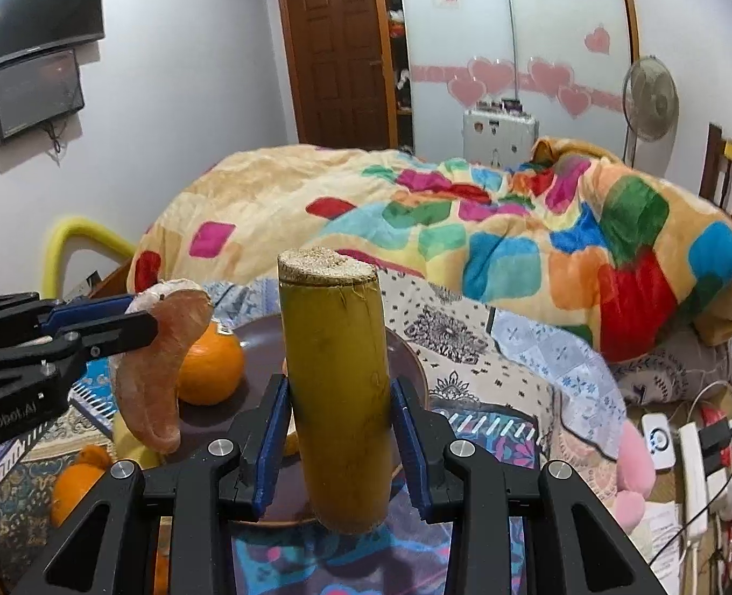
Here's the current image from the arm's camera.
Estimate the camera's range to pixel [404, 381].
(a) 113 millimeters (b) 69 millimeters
(a) 113 millimeters
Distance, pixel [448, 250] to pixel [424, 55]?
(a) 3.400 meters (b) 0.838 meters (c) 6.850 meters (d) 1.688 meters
(d) 1.688 meters
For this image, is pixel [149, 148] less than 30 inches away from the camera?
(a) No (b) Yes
(a) No
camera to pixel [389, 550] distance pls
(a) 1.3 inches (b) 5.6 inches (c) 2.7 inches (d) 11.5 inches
(b) 5.6 inches
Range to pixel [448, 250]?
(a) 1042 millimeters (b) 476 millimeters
(b) 476 millimeters
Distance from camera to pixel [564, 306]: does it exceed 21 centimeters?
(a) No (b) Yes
(b) Yes
